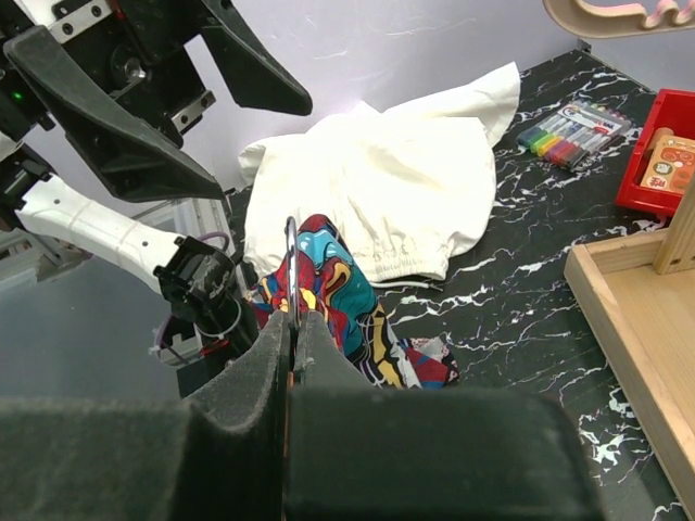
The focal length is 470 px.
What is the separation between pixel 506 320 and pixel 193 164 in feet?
1.46

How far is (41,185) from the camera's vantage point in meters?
0.54

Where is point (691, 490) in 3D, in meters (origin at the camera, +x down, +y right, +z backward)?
(0.195, 0.291, -0.410)

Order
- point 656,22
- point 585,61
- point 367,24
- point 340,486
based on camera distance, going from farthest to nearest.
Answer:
point 585,61, point 367,24, point 656,22, point 340,486

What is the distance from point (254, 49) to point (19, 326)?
0.70 m

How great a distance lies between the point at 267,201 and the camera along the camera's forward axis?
73.9 centimetres

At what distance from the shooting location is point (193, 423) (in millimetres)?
39

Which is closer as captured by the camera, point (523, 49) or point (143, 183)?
point (143, 183)

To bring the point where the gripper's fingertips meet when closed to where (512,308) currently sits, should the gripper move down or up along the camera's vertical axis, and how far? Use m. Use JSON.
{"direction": "down", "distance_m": 0.040}

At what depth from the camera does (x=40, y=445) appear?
3.0cm

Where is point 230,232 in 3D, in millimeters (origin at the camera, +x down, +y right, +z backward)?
(-46, -195, -776)

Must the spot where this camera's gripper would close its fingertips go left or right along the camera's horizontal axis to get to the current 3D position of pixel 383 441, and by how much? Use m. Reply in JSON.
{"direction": "right", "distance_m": 0.018}

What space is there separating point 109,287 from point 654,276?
772 millimetres

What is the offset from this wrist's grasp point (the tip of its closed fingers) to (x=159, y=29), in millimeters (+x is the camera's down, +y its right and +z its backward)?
(-157, -96, -126)

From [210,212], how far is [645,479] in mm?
697

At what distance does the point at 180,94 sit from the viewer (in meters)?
0.31

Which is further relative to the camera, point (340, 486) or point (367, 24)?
point (367, 24)

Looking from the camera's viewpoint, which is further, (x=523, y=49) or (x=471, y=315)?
(x=523, y=49)

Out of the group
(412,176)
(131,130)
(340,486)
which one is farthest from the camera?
(412,176)

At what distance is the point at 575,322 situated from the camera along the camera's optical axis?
557mm

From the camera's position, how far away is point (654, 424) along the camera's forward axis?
450mm

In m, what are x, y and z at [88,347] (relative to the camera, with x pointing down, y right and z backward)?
(0.131, -0.387, -0.678)

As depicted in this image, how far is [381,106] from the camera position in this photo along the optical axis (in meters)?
0.87

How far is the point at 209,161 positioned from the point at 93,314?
32.2 centimetres

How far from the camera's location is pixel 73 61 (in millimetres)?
228

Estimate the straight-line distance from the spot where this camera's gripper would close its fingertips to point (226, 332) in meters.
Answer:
0.48

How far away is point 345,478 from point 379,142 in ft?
2.31
